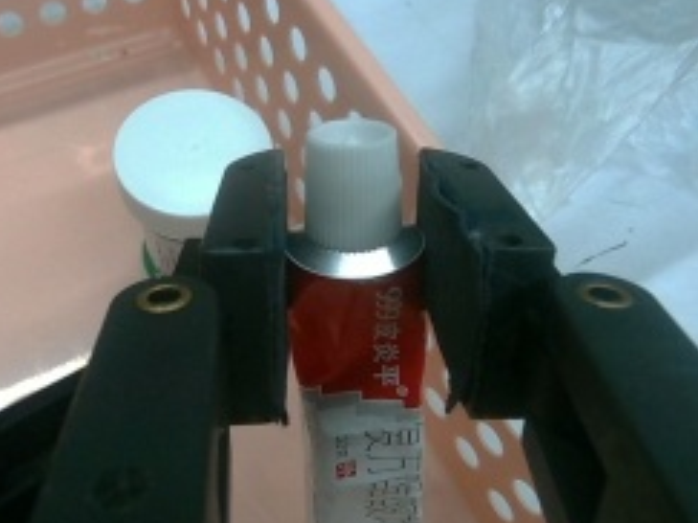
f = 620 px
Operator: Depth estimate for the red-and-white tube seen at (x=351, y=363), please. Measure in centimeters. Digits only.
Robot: 10.0
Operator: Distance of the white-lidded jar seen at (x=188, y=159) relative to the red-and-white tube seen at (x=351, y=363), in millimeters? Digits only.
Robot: 78
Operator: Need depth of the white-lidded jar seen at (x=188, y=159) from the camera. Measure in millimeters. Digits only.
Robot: 152
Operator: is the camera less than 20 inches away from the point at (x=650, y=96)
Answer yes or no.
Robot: yes
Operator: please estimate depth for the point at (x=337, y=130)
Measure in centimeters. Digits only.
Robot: 10.1
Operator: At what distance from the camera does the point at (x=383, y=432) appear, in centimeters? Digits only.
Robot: 10.5
